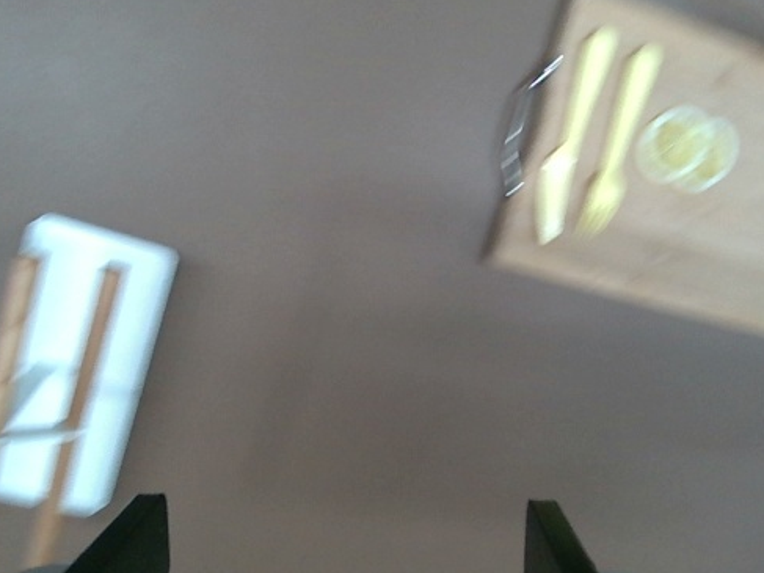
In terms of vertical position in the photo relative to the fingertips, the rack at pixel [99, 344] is further up.
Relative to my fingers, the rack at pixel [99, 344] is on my left.
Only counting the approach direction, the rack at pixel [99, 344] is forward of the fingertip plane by 9.2 inches.
